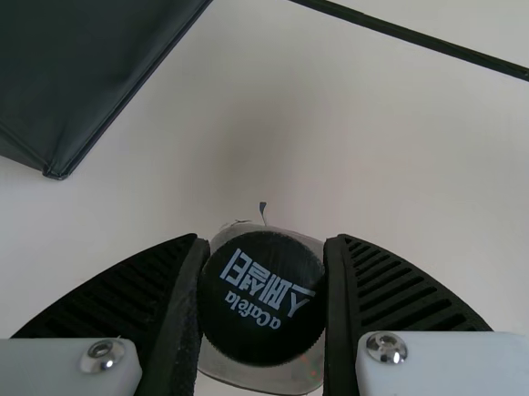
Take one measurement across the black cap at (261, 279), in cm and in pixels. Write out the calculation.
Physical size ≈ 3.9 cm
Opposite edges: (261, 231), (261, 365)
Size in the image = 365 − 231 = 134 px
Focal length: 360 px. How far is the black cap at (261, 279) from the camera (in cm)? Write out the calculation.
Distance from the camera = focal length × physical size / size in the image = 360 × 3.9 / 134 = 10.5 cm
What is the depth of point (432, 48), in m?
0.361
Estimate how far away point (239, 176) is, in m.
0.309
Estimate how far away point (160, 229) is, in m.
0.291
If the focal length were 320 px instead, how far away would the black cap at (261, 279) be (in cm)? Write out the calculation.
Distance from the camera = focal length × physical size / size in the image = 320 × 3.9 / 134 = 9.3 cm
